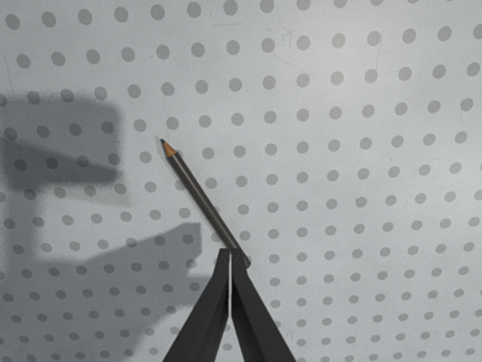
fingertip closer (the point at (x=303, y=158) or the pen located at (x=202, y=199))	The pen located at (x=202, y=199)
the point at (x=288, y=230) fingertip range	68 mm
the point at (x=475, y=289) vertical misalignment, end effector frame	Down by 61 mm
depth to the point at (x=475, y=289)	200 mm
